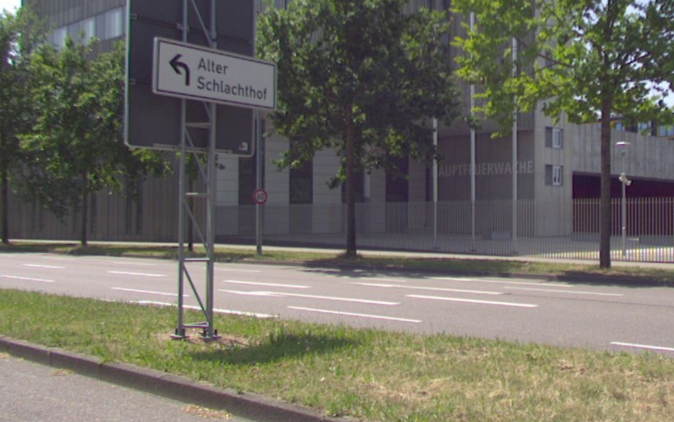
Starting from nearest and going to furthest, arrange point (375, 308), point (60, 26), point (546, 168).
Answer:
point (375, 308)
point (546, 168)
point (60, 26)

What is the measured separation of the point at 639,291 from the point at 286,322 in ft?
29.7

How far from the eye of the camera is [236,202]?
4733 cm

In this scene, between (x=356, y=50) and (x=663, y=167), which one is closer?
(x=356, y=50)

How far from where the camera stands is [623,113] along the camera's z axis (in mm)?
22918

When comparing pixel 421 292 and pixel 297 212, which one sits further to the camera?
pixel 297 212

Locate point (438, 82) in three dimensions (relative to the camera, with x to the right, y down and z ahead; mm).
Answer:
(3654, -4499, 28323)

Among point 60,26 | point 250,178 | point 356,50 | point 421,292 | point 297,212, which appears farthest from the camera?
point 60,26

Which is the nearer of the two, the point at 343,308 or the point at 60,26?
the point at 343,308

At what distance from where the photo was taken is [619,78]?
65.2ft

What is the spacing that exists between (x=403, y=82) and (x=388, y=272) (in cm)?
699

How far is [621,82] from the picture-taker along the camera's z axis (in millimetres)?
20540

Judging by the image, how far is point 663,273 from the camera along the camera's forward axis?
72.5ft

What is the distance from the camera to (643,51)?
64.1ft

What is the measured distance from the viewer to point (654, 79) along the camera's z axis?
20.6 m

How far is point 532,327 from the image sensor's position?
34.7 feet

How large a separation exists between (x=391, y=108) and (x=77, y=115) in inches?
836

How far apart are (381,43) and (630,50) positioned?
28.9 ft

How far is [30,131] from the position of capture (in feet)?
156

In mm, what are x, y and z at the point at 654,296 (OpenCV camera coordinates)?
(6462, 1704, 15588)

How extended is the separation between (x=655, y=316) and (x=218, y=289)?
32.3 feet

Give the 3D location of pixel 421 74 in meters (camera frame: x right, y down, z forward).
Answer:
(2.88, -4.47, 26.71)

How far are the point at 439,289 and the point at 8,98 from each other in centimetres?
4043
